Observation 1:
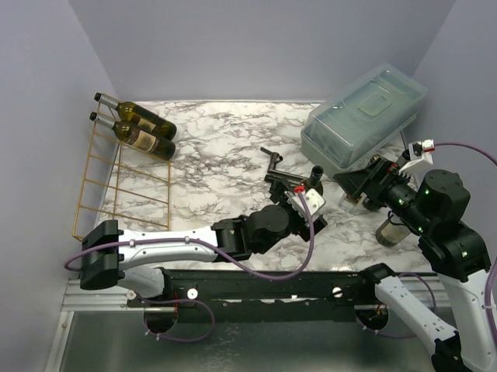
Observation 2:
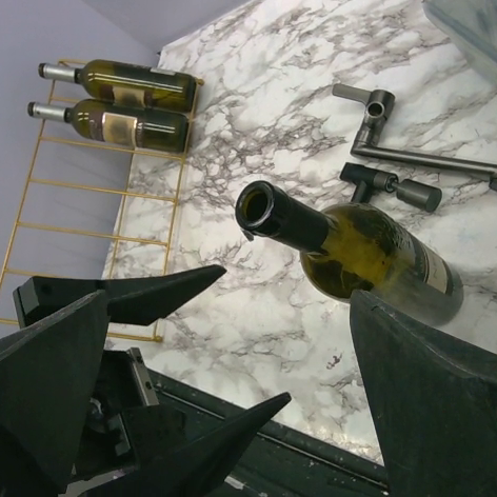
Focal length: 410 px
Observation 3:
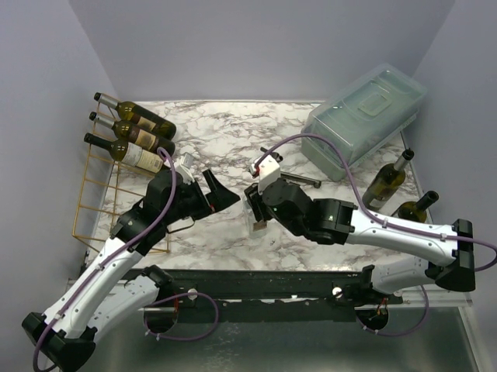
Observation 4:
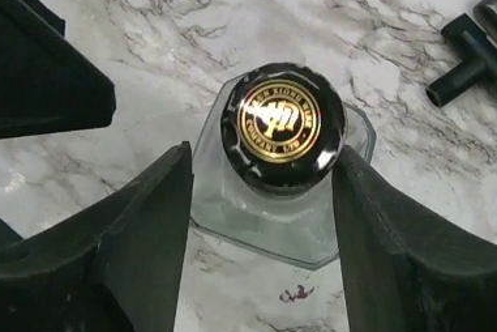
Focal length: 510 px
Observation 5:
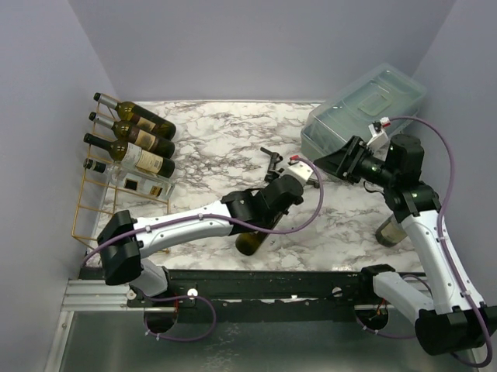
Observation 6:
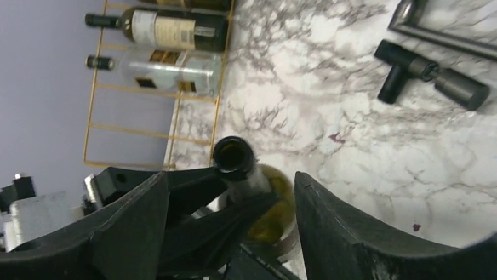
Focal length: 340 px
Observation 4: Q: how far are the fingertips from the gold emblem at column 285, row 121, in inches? Close to 1.6 in.
